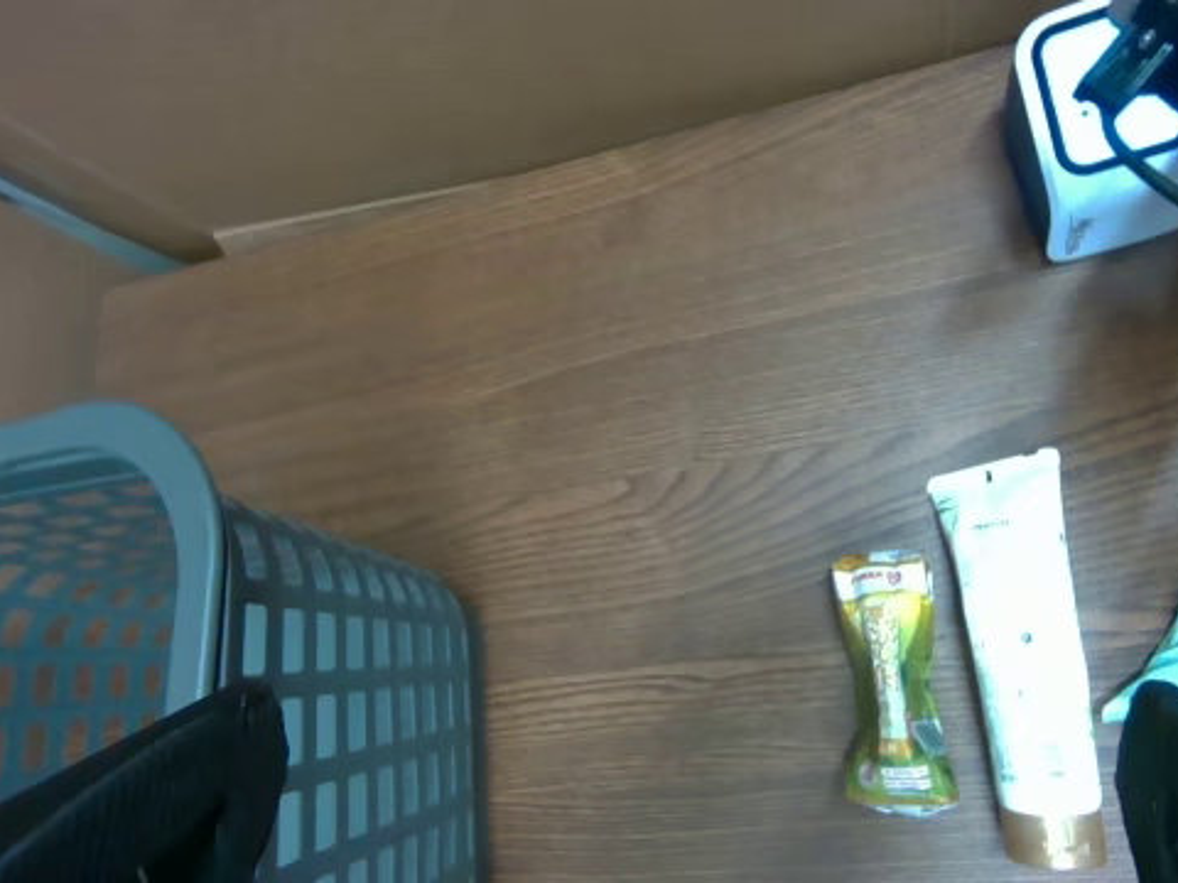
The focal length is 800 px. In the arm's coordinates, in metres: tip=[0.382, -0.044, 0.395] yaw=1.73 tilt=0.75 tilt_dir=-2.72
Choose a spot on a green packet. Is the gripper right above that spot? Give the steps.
Green packet: at (899, 781)
Where the gripper would land: (840, 671)
Gap right in the image ≈ 0.031 m
Gap up in the image ≈ -0.052 m
Image right, in the arm's axes = (cos(yaw), sin(yaw)) = (cos(1.73), sin(1.73)) = (-0.159, 0.987)
Image up, in the arm's axes = (-sin(yaw), cos(yaw)) = (-0.987, -0.159)
Move = gap right × image right + gap up × image up = 0.031 × (-0.159, 0.987) + (-0.052) × (-0.987, -0.159) = (0.046, 0.039) m
Goal = tip + move = (0.382, -0.044) + (0.046, 0.039) = (0.428, -0.005) m
Distance to move = √(0.046² + 0.039²) = 0.060 m
Lined up (within 0.02 m)? 0.060 ≥ 0.02, so no
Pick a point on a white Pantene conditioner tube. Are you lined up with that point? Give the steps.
White Pantene conditioner tube: at (997, 499)
Where the gripper would land: (840, 671)
Gap right in the image ≈ 0.092 m
Gap up in the image ≈ 0.096 m
Image right, in the arm's axes = (cos(yaw), sin(yaw)) = (cos(1.73), sin(1.73)) = (-0.159, 0.987)
Image up, in the arm's axes = (-sin(yaw), cos(yaw)) = (-0.987, -0.159)
Move = gap right × image right + gap up × image up = 0.092 × (-0.159, 0.987) + 0.096 × (-0.987, -0.159) = (-0.109, 0.076) m
Goal = tip + move = (0.382, -0.044) + (-0.109, 0.076) = (0.273, 0.032) m
Distance to move = √((-0.109)² + 0.076²) = 0.133 m
Lined up (within 0.02 m)? 0.133 ≥ 0.02, so no
